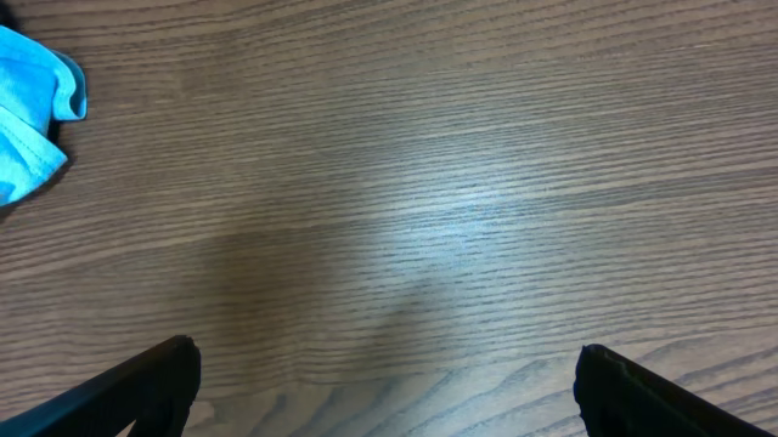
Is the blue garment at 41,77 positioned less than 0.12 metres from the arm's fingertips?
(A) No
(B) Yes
A

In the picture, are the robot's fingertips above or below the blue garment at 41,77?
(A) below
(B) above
A

